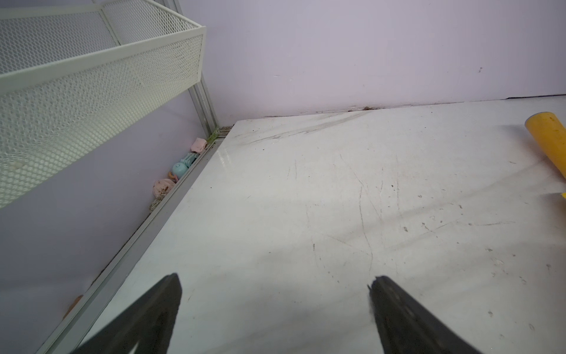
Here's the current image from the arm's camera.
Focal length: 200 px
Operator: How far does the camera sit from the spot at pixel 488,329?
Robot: The spot at pixel 488,329 sits about 14.0 cm away.
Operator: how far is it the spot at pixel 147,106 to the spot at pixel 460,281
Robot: Just about 32.1 cm.
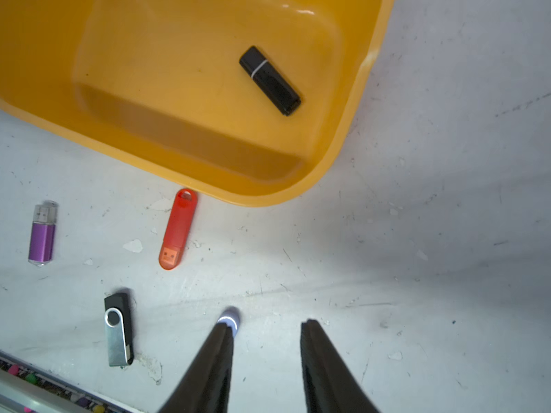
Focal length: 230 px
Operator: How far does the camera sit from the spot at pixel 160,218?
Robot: The spot at pixel 160,218 sits about 19.6 cm away.
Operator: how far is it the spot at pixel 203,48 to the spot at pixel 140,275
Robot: Just about 18.9 cm.
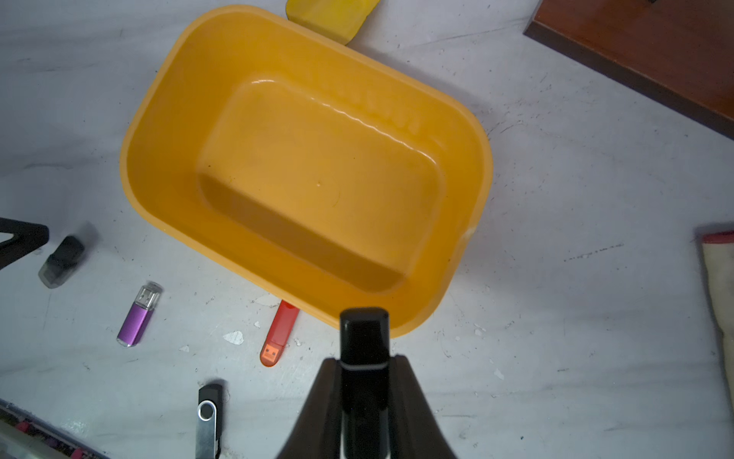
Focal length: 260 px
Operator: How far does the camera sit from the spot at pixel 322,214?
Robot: The spot at pixel 322,214 sits about 23.7 cm away.
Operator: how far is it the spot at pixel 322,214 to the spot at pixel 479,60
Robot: Just about 20.7 cm.
